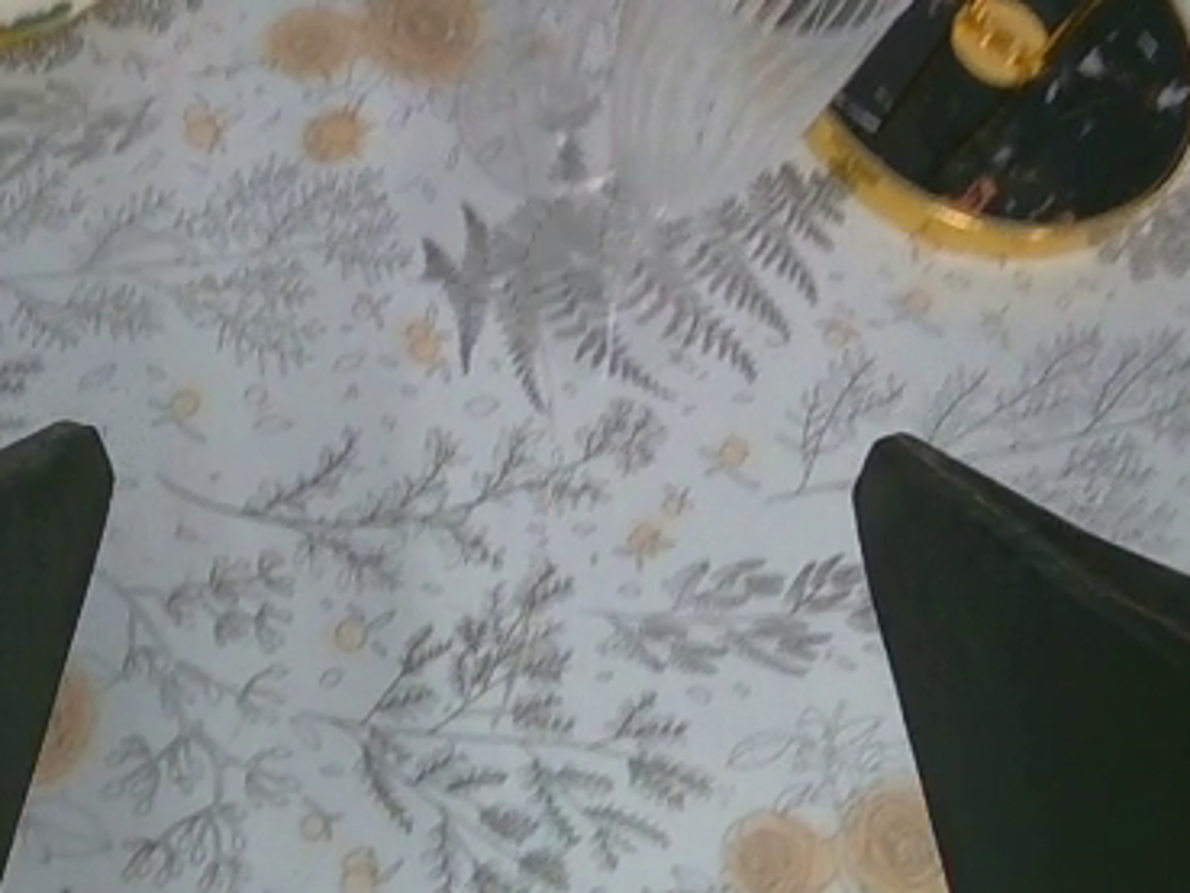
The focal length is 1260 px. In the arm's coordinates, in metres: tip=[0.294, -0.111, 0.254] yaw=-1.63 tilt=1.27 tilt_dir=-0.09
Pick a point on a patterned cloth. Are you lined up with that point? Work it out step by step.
Patterned cloth: at (478, 717)
Spot straight below the gripper: (398, 676)
Offset right in the picture ≈ 0.025 m
Offset up in the picture ≈ -0.012 m
Picture right, in the arm's axes = (cos(yaw), sin(yaw)) = (cos(-1.63), sin(-1.63)) = (-0.059, -0.998)
Picture up, in the arm's axes = (-sin(yaw), cos(yaw)) = (0.998, -0.059)
Move = offset right * picture right + offset up * picture up = 0.025 * (-0.059, -0.998) + (-0.012) * (0.998, -0.059) = (-0.013, -0.024) m
Goal = tip + move = (0.294, -0.111) + (-0.013, -0.024) = (0.281, -0.135) m
Length of the move = sqrt((-0.013)^2 + (-0.024)^2) = 0.027 m
Lined up (within 0.02 m)? 0.027 >= 0.02, so no
